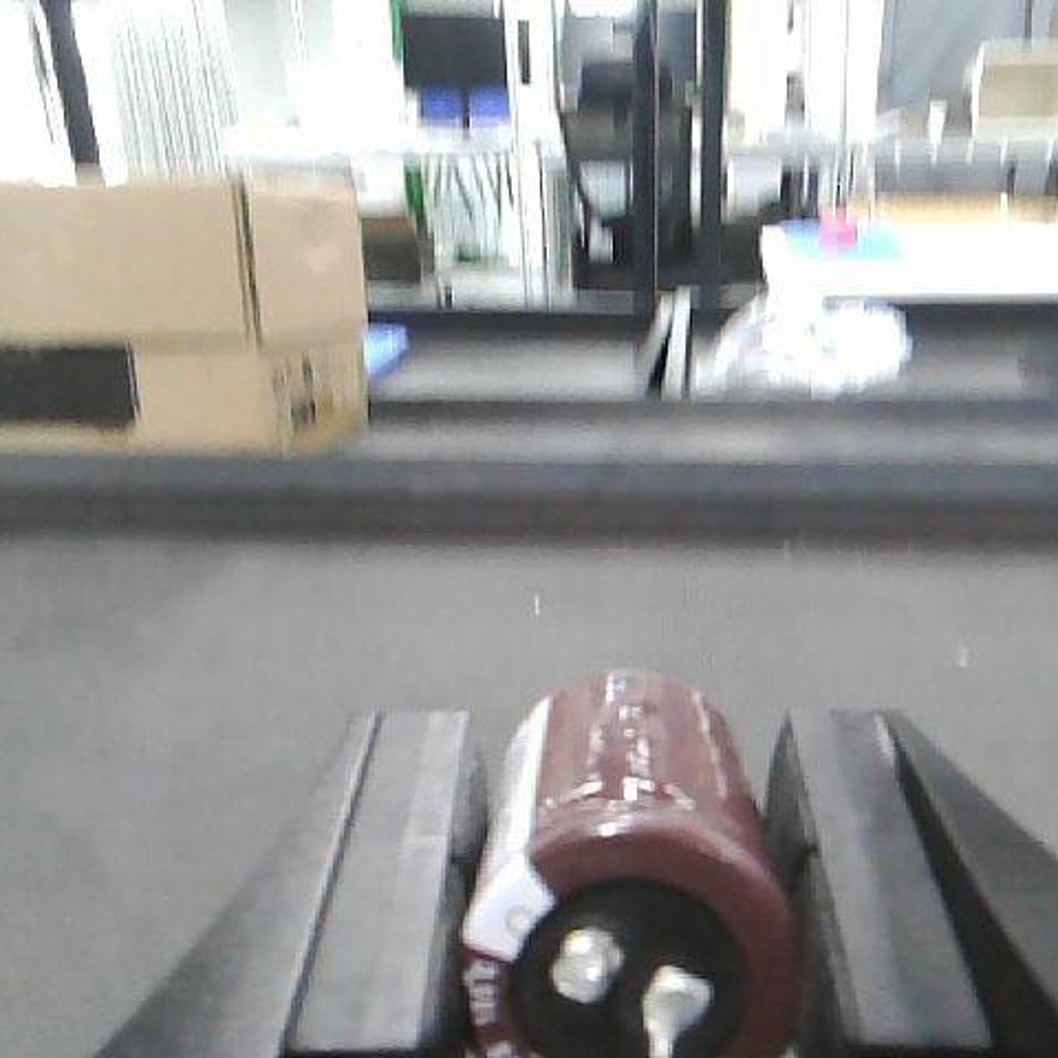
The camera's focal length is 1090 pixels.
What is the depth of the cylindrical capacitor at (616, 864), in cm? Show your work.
True size ≈ 2.4 cm
Endpoints: (481, 864), (774, 864)
Size in the image = 774 - 481 = 293 px
Distance from the camera = focal length × true size / size in the image = 1090 × 2.4 / 293 = 8.9 cm
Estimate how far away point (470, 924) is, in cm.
8.7
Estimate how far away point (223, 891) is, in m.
0.534
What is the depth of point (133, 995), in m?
0.481
